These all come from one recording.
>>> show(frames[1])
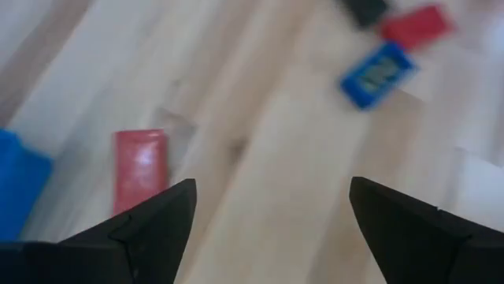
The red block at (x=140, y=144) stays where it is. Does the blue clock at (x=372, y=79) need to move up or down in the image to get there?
down

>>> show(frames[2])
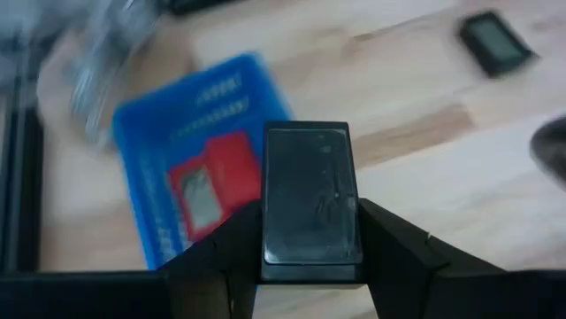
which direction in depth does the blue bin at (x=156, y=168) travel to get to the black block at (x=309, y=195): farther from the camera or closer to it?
closer

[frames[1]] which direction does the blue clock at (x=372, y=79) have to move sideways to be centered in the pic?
left

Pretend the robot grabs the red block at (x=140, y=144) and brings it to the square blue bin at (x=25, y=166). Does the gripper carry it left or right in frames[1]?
left

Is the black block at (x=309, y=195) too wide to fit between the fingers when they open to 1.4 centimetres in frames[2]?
yes

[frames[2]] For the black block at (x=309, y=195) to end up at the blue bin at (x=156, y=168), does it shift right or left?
left

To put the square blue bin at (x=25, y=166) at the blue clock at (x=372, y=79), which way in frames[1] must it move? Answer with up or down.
up

